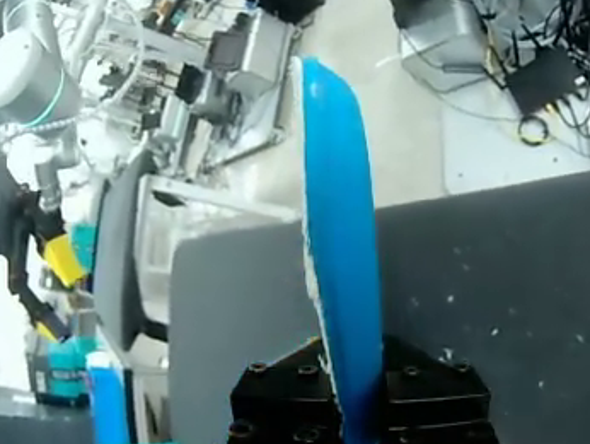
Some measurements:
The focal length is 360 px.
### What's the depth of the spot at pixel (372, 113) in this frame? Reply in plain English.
Depth: 1.34 m.

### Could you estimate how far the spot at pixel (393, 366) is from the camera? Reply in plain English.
Depth: 0.09 m.

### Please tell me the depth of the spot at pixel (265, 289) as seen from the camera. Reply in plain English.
Somewhere near 0.39 m.

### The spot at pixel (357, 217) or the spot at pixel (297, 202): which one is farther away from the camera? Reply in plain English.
The spot at pixel (297, 202).

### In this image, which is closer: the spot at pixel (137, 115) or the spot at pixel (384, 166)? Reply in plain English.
The spot at pixel (384, 166) is nearer.

